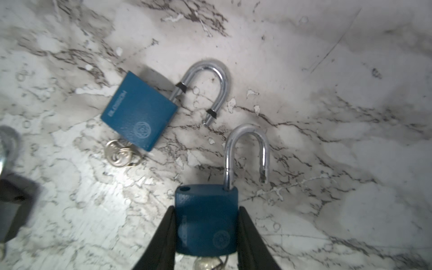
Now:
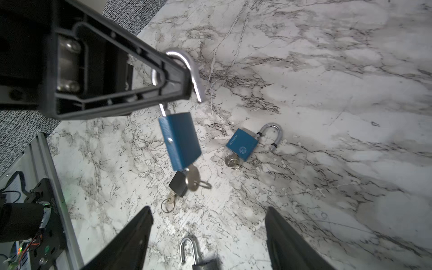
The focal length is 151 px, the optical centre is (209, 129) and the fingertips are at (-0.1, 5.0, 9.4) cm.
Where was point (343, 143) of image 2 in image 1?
[324, 109]
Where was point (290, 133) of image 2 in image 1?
[243, 86]
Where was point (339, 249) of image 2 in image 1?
[287, 265]
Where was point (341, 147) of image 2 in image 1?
[320, 117]
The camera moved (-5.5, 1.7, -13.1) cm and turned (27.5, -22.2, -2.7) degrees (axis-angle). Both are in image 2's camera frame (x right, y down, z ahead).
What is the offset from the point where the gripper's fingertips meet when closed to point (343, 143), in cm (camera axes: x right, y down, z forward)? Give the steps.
Match in image 1: (324, 109)
Lens distortion: small
Without the rotation = (324, 109) rotated by (-27.5, 22.2, 2.7) degrees = (485, 207)
Parallax in x = 485 − 343 = 142 px
Pixels from centre = 485 − 209 = 276 px
Depth = (focal length × move right − pixels from centre × move ahead) / parallax = (151 × (-5.5) − 276 × (-13.1)) / 142 = (-830.5 − (-3615.6)) / 142 = 2785.1 / 142 = 19.6 cm
Right of the camera = (x − centre x) × depth / focal length = (343 − 209) × 19.6 / 151 = 17.4 cm
Down from the camera = (y − centre y) × depth / focal length = (143 − 129) × 19.6 / 151 = 1.8 cm
From the fingertips = (right, down, depth) − fingertips = (17.4, 1.8, 19.6) − (-0.1, 5.0, 9.4) = (17.5, -3.2, 10.2) cm
Would closing now pinch that exact spot? no
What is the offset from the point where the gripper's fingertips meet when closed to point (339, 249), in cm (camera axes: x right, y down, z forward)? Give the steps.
Match in image 1: (287, 265)
Lens distortion: small
Without the rotation = (287, 265) rotated by (-27.5, 22.2, 2.7) degrees = (685, 957)
Parallax in y = 957 − 249 = 708 px
Pixels from centre = 957 − 129 = 828 px
Depth = (focal length × move down − pixels from centre × move ahead) / parallax = (151 × 1.7 − 828 × (-13.1)) / 708 = (256.7 − (-10846.8)) / 708 = 11103.5 / 708 = 15.7 cm
Right of the camera ≈ 13.6 cm
Down from the camera ≈ 11.7 cm
From the fingertips = (right, down, depth) − fingertips = (13.6, 11.7, 15.7) − (-0.1, 5.0, 9.4) = (13.7, 6.7, 6.3) cm
Would closing now pinch that exact spot? no
